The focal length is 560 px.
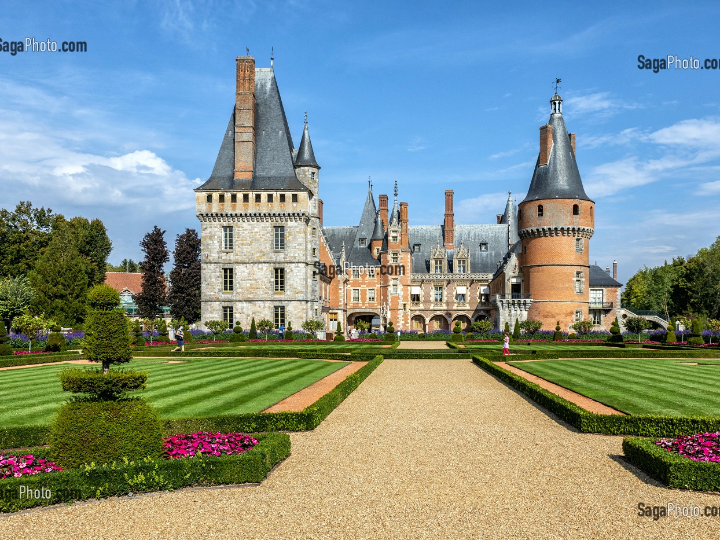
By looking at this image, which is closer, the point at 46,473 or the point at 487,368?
the point at 46,473

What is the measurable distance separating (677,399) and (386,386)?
8.12 m

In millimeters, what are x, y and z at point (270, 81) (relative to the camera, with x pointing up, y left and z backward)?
(15469, 7404, -46267)

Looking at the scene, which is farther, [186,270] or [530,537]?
[186,270]

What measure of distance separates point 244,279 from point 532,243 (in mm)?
24573

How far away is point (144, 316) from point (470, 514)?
49975mm

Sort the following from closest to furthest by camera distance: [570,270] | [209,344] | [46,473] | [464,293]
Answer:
[46,473], [209,344], [570,270], [464,293]

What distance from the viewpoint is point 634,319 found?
1812 inches

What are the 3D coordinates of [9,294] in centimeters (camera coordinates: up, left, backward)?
(-189, 2729, -4376)

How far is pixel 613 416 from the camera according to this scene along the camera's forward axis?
1084cm

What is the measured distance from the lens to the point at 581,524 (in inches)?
256

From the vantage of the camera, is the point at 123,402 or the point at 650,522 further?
the point at 123,402

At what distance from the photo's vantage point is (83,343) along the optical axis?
26.1 feet

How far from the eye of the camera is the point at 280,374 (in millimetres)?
19166

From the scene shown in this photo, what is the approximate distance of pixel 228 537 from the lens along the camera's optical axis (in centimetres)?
617

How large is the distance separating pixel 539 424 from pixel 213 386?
8.78 m

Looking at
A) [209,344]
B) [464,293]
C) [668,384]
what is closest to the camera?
[668,384]

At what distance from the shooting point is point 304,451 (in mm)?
9740

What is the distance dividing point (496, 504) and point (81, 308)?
4733cm

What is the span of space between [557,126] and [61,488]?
47996 millimetres

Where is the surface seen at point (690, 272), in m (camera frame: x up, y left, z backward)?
(-0.27, -38.46, -65.52)

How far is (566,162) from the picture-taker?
47756 millimetres

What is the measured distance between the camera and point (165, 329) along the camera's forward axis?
3969 centimetres
